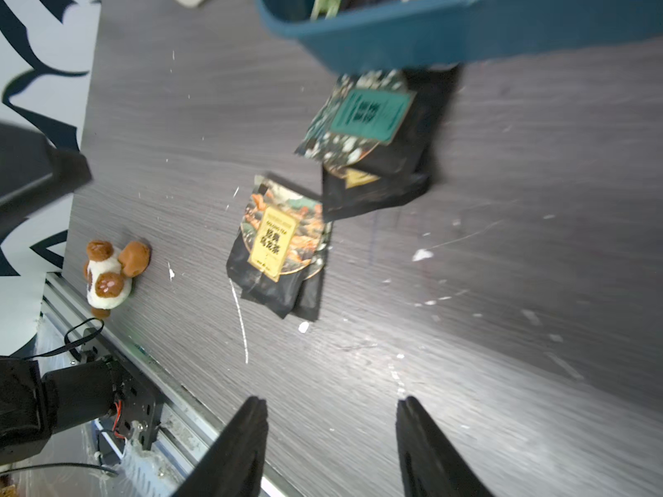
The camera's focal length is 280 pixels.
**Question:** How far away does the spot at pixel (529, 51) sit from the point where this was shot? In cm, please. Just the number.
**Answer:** 14.4

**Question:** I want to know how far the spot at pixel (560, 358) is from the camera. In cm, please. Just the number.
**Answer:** 13.7

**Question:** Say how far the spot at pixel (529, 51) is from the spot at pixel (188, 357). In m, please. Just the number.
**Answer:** 0.362

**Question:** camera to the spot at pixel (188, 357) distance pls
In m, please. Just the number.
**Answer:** 0.299

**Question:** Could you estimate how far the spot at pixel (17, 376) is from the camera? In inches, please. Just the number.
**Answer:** 11.0

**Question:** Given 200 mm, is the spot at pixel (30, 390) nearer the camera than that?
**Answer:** No

